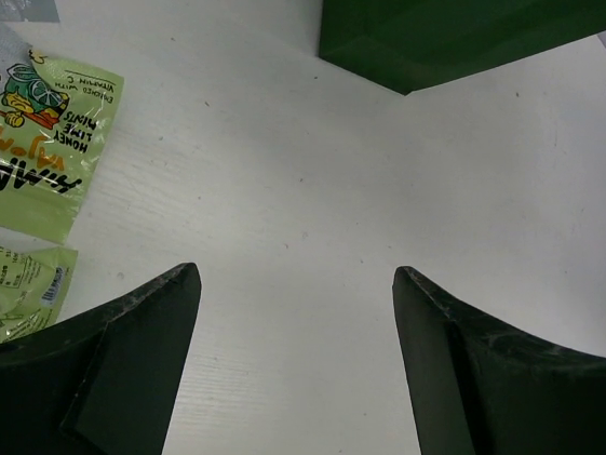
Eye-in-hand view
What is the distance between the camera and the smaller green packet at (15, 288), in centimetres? ~21.8 cm
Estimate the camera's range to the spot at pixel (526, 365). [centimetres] ~6.1 cm
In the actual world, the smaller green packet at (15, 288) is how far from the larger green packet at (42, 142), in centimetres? ~8.0 cm
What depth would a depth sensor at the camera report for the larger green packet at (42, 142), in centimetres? ~23.3 cm
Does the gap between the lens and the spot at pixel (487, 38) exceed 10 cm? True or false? true
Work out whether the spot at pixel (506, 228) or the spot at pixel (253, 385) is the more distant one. the spot at pixel (506, 228)
